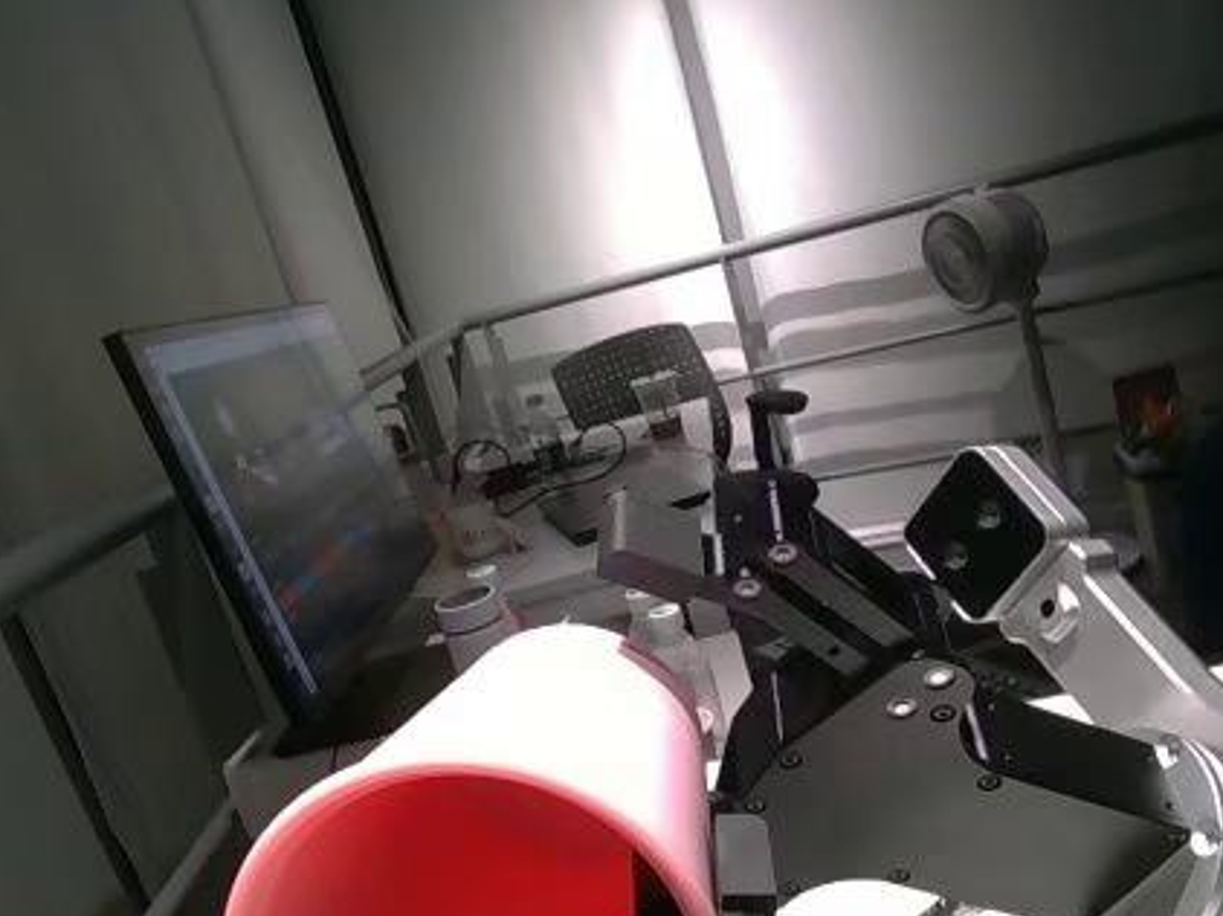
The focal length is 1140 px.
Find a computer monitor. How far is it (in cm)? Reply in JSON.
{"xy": [253, 407], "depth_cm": 112.0}
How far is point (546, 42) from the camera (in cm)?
298.2
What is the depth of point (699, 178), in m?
3.064
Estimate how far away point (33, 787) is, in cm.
121.8
